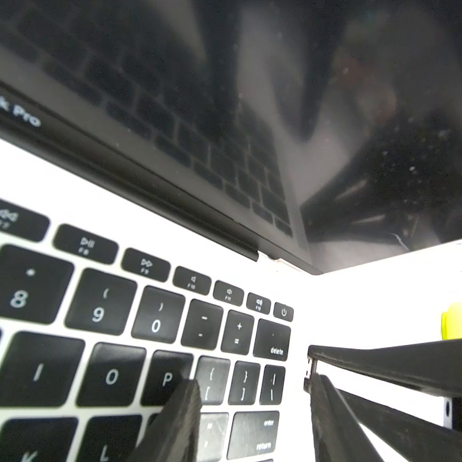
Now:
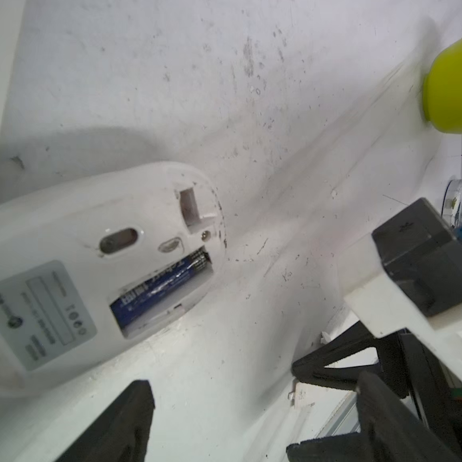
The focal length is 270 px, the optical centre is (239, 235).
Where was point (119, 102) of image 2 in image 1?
out of view
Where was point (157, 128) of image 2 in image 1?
out of view
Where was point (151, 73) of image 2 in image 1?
out of view
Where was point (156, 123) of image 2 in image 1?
out of view
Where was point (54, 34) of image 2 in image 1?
out of view
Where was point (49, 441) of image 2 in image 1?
out of view
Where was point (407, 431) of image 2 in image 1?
on the gripper
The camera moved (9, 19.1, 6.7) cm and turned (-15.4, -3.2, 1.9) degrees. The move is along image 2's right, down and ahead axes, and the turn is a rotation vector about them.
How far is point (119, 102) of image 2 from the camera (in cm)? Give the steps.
In image 1: out of view, so can't triangulate
Estimated depth ≈ 10.8 cm
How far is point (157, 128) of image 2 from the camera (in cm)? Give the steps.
In image 1: out of view, so can't triangulate
Estimated depth ≈ 12.0 cm
